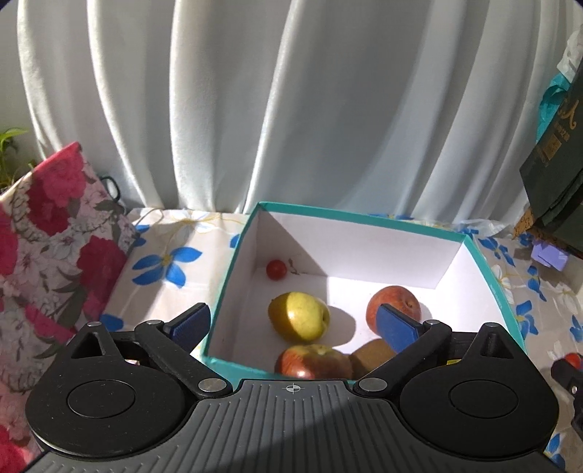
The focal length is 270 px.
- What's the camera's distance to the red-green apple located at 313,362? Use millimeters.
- 211 mm
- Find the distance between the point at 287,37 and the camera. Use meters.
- 0.288 m
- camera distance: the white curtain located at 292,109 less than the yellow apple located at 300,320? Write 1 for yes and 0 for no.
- 0
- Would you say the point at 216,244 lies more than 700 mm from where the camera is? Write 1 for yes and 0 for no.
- 0
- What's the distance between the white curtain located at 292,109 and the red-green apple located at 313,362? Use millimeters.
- 333 mm
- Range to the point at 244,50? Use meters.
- 0.311 m
